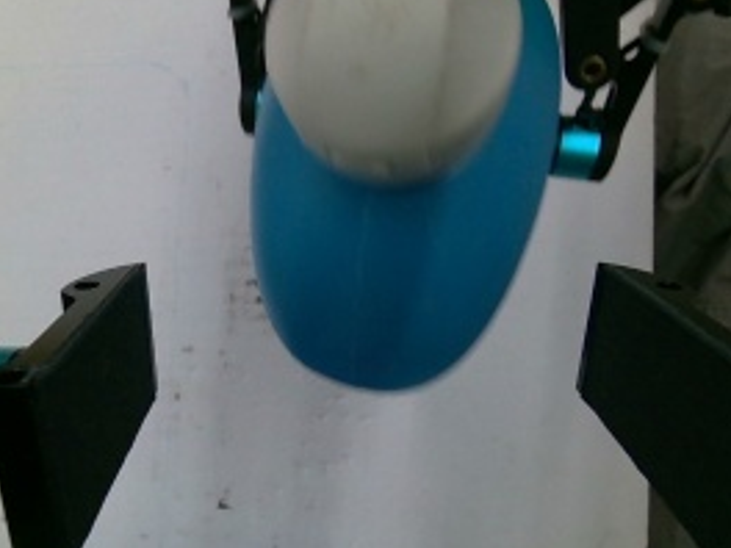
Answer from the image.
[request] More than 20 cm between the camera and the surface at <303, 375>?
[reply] yes
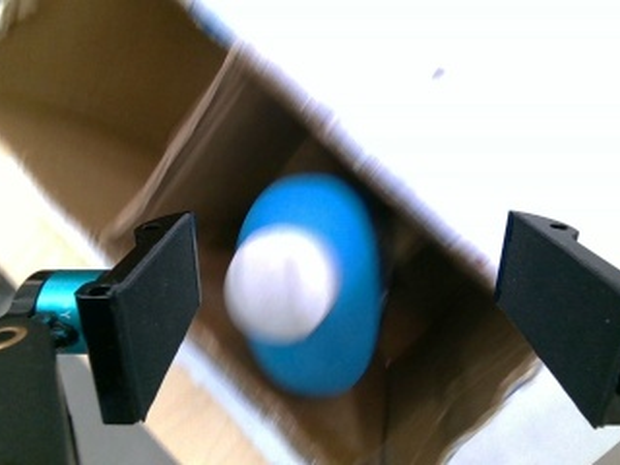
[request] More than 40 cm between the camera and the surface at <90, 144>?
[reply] no
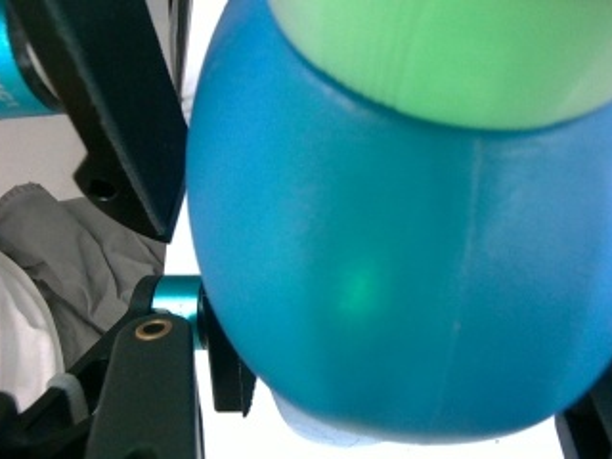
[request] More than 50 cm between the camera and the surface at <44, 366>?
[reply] no
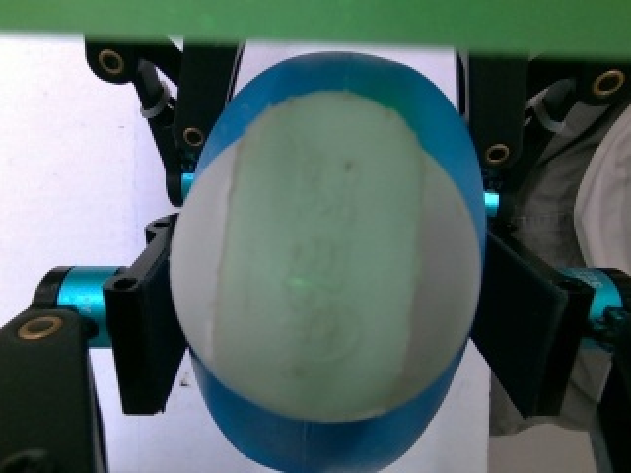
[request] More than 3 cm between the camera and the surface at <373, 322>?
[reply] yes
